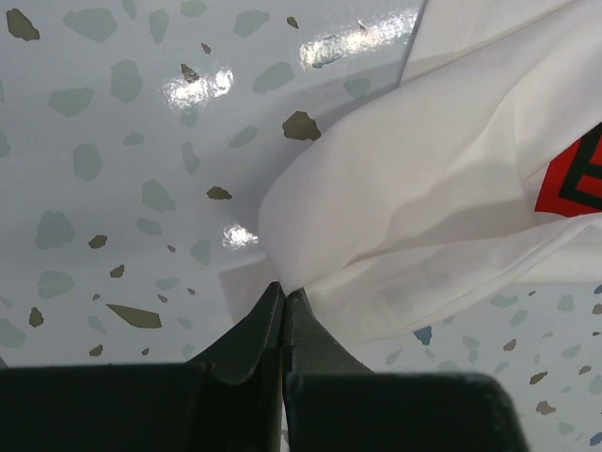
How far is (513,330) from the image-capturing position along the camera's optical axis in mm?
256

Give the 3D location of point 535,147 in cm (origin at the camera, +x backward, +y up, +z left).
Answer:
(-20.1, 4.5, -12.6)

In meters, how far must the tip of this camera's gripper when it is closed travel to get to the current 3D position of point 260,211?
0.066

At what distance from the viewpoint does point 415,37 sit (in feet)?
0.587

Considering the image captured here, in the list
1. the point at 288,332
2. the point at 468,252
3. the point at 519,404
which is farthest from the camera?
the point at 519,404

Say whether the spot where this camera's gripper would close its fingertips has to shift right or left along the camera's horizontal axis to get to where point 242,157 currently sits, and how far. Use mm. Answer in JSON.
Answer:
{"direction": "left", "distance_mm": 26}

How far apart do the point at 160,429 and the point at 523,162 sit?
22.5cm

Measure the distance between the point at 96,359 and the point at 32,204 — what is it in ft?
0.335

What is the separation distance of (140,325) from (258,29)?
178 mm

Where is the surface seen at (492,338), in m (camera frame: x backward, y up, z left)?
(-0.257, -0.077, -0.131)

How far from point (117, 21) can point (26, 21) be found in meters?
0.038

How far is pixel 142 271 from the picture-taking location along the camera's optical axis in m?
0.209

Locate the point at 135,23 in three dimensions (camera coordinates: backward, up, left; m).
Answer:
(-0.164, 0.093, 0.077)

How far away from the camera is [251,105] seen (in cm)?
18.2

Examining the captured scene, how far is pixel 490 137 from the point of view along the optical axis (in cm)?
19.5

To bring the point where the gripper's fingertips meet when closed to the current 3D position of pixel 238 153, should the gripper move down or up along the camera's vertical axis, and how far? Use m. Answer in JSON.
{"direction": "up", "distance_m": 0.064}

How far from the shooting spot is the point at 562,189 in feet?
0.710

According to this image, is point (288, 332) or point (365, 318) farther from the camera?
point (365, 318)

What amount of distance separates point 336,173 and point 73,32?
135 mm

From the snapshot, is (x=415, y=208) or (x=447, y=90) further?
(x=415, y=208)

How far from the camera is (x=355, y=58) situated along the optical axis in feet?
0.589

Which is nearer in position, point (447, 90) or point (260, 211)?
point (447, 90)

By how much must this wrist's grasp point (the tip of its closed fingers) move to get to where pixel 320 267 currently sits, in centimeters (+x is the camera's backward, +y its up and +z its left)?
(-4.0, 0.4, -1.5)

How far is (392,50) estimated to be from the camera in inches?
7.09

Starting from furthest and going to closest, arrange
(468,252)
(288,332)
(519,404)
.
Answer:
1. (519,404)
2. (468,252)
3. (288,332)

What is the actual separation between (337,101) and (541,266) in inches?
6.09

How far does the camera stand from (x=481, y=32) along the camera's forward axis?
0.595ft
